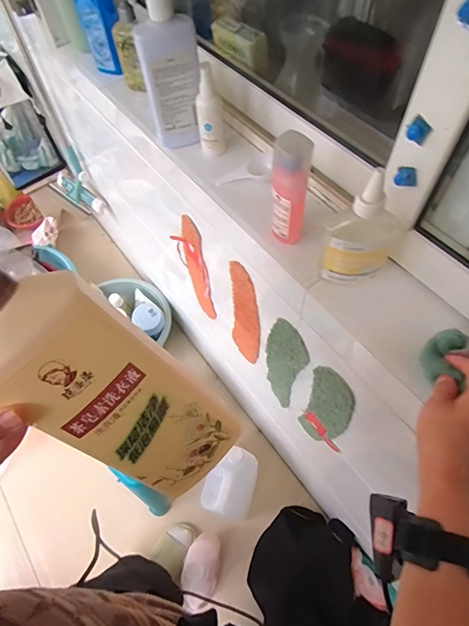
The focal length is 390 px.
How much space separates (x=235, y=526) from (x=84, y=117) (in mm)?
1526

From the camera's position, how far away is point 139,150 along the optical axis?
146.0 cm

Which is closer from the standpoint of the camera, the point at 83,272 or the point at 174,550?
the point at 174,550

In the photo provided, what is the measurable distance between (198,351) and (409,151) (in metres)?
1.15

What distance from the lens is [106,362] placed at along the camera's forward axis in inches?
10.45

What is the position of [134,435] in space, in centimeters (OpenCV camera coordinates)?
(-7.6, 9.3, 29.5)

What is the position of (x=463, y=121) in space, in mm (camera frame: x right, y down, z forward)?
(205, -172, 348)

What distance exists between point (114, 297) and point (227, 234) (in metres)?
0.53

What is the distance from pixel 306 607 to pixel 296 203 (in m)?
1.06

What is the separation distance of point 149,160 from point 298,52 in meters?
1.02

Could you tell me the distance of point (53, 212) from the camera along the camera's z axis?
1746mm

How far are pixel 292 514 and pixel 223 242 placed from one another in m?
1.04

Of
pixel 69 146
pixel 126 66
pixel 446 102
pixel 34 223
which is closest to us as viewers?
pixel 446 102

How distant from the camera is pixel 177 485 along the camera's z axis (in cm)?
34.0

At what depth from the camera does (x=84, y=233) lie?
70.18 inches

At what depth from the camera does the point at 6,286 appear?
0.778 feet

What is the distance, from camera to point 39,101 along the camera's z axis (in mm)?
1346

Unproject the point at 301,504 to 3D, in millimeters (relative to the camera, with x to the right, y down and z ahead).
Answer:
(207, 588, 1193)

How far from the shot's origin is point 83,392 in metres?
0.26

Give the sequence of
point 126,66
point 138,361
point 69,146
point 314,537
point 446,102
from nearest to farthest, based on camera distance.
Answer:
point 138,361
point 446,102
point 126,66
point 314,537
point 69,146

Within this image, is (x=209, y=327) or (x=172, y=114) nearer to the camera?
(x=172, y=114)

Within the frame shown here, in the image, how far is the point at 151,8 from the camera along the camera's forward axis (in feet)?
1.61
